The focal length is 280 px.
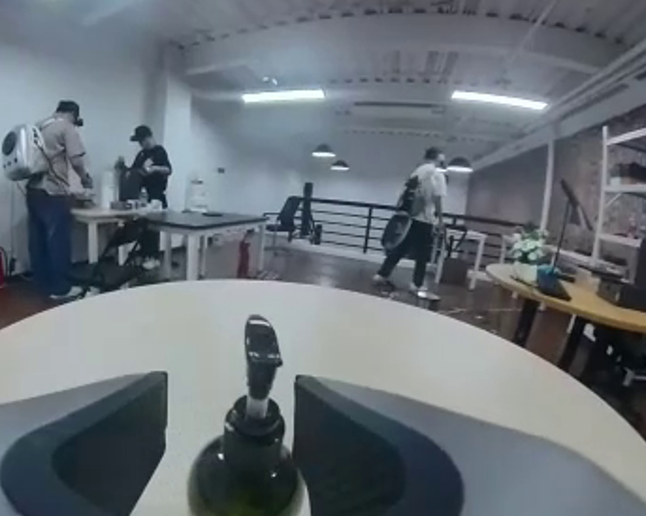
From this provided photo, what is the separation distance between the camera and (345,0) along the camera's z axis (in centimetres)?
195.4

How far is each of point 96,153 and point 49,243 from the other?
1.098 meters

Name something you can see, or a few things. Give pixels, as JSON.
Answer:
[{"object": "small green pump bottle", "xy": [243, 498]}]

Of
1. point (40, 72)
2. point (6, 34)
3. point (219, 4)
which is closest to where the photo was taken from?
point (6, 34)

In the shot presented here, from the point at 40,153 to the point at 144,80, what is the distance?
158.7 centimetres

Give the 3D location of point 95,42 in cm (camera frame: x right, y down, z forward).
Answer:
(-185.7, -197.4, 158.4)

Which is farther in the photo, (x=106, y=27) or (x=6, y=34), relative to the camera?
(x=106, y=27)

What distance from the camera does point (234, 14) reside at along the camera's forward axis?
6.645ft

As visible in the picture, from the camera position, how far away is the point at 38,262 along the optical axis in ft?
4.427

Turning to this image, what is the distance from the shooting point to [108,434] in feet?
0.192

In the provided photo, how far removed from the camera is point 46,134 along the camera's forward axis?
1.178 meters

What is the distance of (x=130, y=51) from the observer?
1979 mm

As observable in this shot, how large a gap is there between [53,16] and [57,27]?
0.106 meters

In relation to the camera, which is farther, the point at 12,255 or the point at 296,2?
the point at 296,2

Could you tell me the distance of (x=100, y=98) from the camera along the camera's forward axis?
182.5 cm

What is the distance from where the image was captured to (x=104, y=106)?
188.1 centimetres

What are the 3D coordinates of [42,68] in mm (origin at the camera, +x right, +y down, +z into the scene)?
(-2029, -1522, 1219)

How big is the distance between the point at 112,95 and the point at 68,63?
0.525 meters
